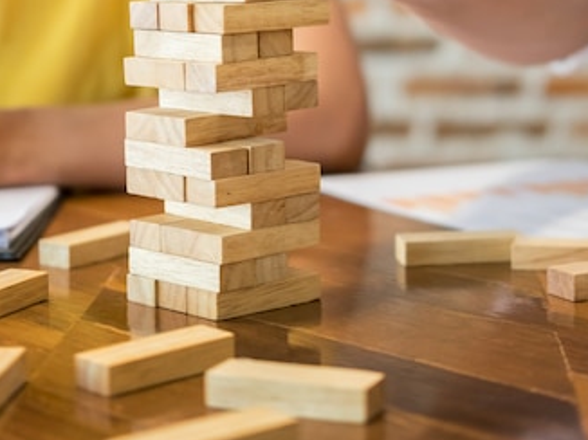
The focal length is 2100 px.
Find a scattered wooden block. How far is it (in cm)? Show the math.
Pixel: (296, 388)
Opposite edges: (204, 381), (383, 397)
Size in pixels = √((383 − 204)² + (397 − 381)²) = 180 px
Physical size ≈ 7.2 cm
Depth = focal length × physical size ÷ size in pixels = 2100 × 7.2 ÷ 180 = 84.0 cm
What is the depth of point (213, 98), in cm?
98.3
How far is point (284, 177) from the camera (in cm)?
99.1
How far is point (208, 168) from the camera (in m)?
0.963
